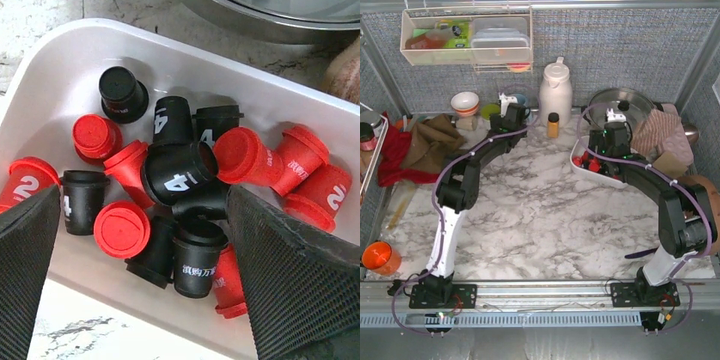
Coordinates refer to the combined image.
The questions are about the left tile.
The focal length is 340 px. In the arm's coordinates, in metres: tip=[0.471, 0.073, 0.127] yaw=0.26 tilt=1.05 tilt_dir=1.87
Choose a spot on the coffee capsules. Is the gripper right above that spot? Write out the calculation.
Coffee capsules: at (178, 173)
Spot straight below the gripper: (148, 202)
Gap right in the picture ≈ 0.020 m
Gap up in the picture ≈ 0.016 m
Picture right, in the arm's axes = (cos(yaw), sin(yaw)) = (cos(0.26), sin(0.26)) = (0.966, 0.257)
Picture up, in the arm's axes = (-sin(yaw), cos(yaw)) = (-0.257, 0.966)
Move = gap right × picture right + gap up × picture up = 0.020 × (0.966, 0.257) + 0.016 × (-0.257, 0.966) = (0.015, 0.021) m
Target = tip + move = (0.471, 0.073) + (0.015, 0.021) = (0.486, 0.094) m
Length of the move = √(0.015² + 0.021²) = 0.026 m
Lined up (within 0.02 m)? 0.026 ≥ 0.02, so no
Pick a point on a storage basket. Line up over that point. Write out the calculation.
Storage basket: at (35, 77)
Spot straight below the gripper: (148, 202)
Gap right in the picture ≈ -0.072 m
Gap up in the picture ≈ 0.080 m
Picture right, in the arm's axes = (cos(yaw), sin(yaw)) = (cos(0.26), sin(0.26)) = (0.966, 0.257)
Picture up, in the arm's axes = (-sin(yaw), cos(yaw)) = (-0.257, 0.966)
Move = gap right × picture right + gap up × picture up = -0.072 × (0.966, 0.257) + 0.080 × (-0.257, 0.966) = (-0.090, 0.059) m
Target = tip + move = (0.471, 0.073) + (-0.090, 0.059) = (0.381, 0.132) m
Length of the move = √((-0.090)² + 0.059²) = 0.108 m
Lined up before moving (within 0.02 m)? 0.108 ≥ 0.02, so no
